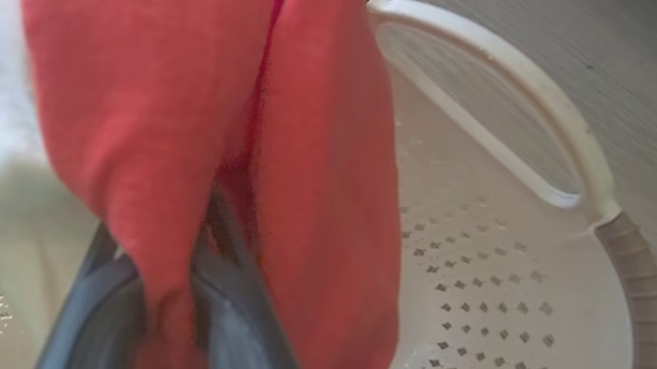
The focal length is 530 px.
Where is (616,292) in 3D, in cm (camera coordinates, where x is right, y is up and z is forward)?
(9.3, -3.5, 20.7)

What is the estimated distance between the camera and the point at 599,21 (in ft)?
1.392

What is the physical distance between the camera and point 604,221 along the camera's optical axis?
19.9cm

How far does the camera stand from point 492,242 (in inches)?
9.73

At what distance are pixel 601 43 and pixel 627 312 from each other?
274 mm

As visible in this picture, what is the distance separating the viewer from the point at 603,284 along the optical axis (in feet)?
0.694

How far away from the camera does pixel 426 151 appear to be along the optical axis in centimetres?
24.4

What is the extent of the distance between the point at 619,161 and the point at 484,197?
0.209 metres

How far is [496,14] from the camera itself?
0.411 m

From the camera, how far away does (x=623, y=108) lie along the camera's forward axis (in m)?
0.411

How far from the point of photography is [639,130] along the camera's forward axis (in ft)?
1.344

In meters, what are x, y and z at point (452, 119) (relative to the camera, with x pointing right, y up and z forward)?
(0.046, 0.025, 0.220)

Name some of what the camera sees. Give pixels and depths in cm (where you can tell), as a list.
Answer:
- red clothing (145, 25)
- basket (641, 314): 20.1 cm
